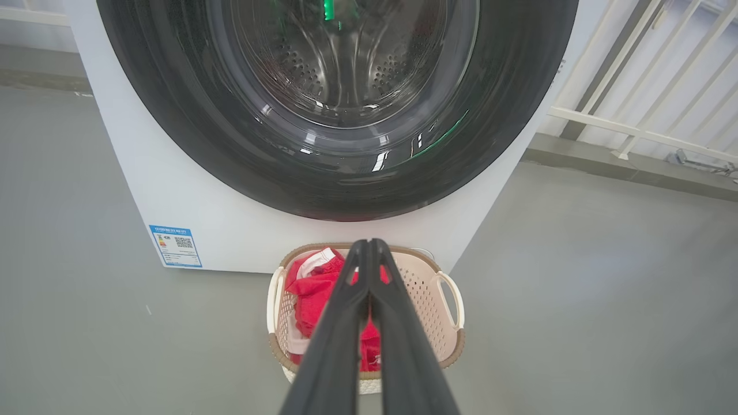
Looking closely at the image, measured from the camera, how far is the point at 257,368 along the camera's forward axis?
1.552 ft

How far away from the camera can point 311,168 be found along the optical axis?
426 mm

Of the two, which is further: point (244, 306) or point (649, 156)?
point (649, 156)

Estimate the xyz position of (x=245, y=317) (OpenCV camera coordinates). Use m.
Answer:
(-0.237, 0.186, 0.530)

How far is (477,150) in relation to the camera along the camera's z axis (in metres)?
0.42

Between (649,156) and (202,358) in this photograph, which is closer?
(202,358)

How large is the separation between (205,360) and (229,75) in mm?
444

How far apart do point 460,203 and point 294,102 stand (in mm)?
315

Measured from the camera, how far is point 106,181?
25.88 inches

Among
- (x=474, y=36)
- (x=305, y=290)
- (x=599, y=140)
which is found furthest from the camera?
(x=599, y=140)

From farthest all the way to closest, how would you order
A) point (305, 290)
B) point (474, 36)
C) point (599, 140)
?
1. point (599, 140)
2. point (305, 290)
3. point (474, 36)

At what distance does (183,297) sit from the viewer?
0.52 meters

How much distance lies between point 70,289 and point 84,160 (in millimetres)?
408

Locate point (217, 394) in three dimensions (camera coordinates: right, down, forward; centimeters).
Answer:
(-23.9, 27.5, 42.9)

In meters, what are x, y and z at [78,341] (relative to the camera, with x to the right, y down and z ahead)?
(-0.463, 0.193, 0.415)

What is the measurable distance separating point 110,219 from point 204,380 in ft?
1.39

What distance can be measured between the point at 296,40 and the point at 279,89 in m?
0.07

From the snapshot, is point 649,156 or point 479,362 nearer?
point 479,362

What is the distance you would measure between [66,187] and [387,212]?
748 millimetres

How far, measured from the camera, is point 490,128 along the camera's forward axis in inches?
15.78

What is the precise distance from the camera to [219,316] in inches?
20.32

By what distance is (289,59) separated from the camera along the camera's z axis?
1.270 ft

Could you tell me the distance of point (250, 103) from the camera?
1.219 ft
